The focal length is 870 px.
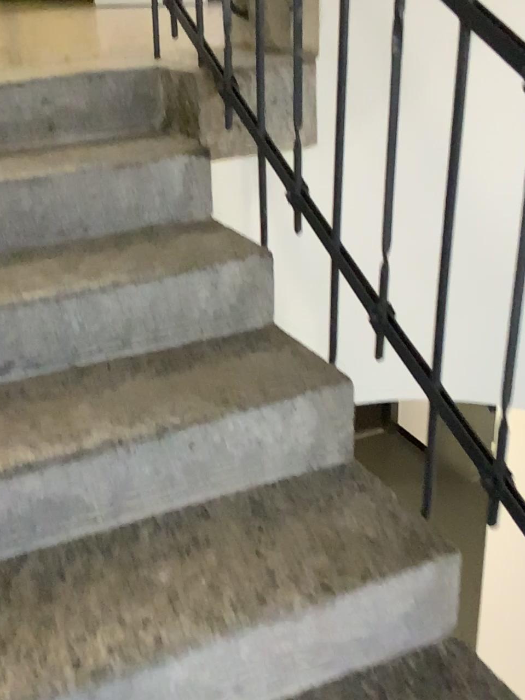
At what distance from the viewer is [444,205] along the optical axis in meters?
1.27

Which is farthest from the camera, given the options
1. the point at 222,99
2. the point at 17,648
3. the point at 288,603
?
the point at 222,99

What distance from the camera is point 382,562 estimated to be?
132 cm

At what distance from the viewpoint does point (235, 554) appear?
1.34m

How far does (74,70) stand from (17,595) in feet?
4.33

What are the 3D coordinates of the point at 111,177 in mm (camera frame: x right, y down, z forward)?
(-318, -365, 1812)

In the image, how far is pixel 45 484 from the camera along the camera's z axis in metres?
1.30

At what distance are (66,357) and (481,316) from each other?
4.68ft

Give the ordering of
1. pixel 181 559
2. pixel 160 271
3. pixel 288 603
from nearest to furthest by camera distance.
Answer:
pixel 288 603 → pixel 181 559 → pixel 160 271

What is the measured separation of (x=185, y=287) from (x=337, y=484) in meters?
0.46

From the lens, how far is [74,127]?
200 centimetres

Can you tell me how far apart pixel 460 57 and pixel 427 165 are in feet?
3.14

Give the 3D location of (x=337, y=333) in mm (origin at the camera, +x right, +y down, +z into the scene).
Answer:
(195, -45, 2288)

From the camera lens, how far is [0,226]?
1719 mm

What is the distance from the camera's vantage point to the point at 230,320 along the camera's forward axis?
1700mm

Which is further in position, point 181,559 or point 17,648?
point 181,559

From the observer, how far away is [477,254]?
245cm

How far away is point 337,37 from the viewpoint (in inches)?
73.5

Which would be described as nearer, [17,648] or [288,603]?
[17,648]

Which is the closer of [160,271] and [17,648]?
[17,648]

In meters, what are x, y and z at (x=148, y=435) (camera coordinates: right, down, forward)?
(-0.18, 0.14, 1.37)

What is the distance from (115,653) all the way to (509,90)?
5.88 feet

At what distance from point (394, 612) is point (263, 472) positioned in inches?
12.4
